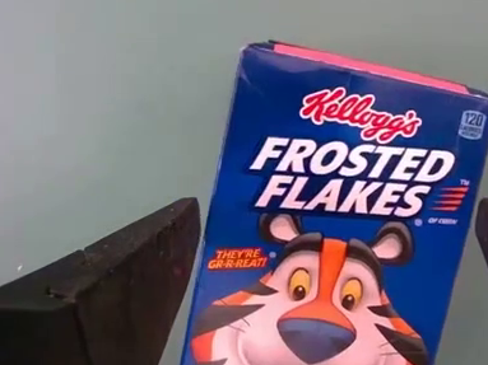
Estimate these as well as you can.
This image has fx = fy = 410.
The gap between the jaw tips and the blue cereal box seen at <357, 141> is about 2.1 cm.
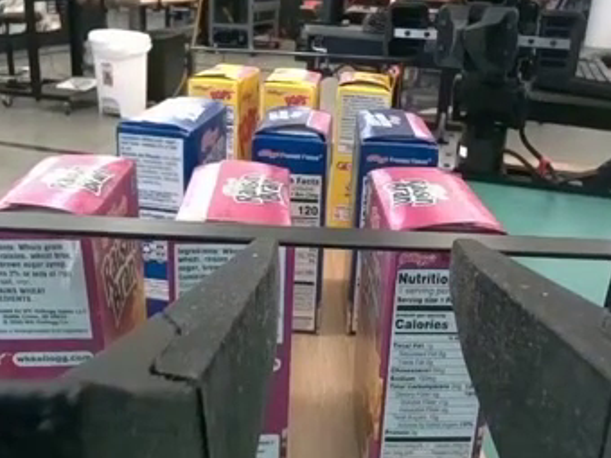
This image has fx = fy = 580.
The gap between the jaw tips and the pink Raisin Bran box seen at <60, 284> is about 12.9 cm.
